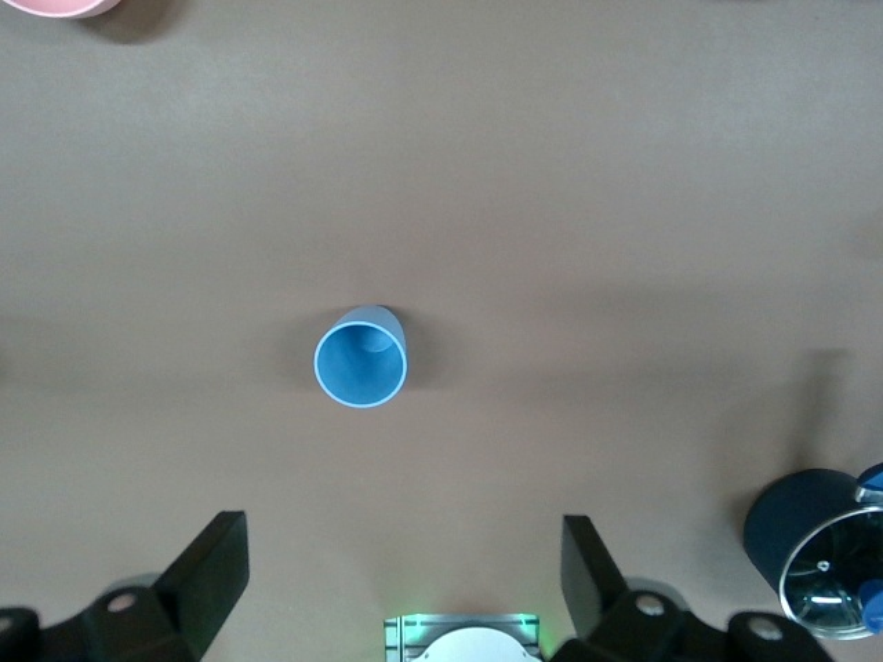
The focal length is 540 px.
**Tell me the sideways distance I'd have to cover to line up with the blue cup at column 360, row 362. No need to be exact.**
69 mm left or so.

**Report the distance the blue cup at column 360, row 362 lies ahead of the fingertips along the gripper's heading. No need to be exact.**
I'd say 370 mm.

